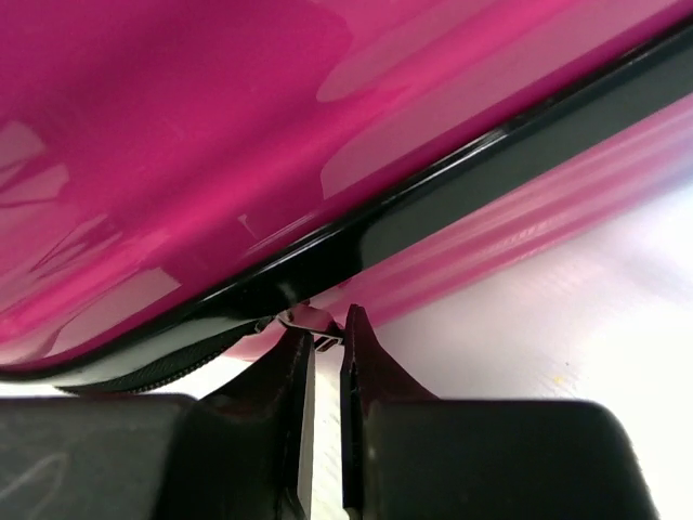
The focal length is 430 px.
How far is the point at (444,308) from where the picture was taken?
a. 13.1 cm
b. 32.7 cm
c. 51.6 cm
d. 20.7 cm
d
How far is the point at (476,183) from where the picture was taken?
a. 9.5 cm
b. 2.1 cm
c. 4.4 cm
a
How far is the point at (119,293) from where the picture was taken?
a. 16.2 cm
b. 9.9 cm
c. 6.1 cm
b
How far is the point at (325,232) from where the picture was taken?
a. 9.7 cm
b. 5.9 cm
a
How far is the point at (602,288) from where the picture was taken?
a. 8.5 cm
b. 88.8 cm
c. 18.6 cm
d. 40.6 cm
c
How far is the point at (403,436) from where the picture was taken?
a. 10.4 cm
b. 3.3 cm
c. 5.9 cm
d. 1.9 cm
b
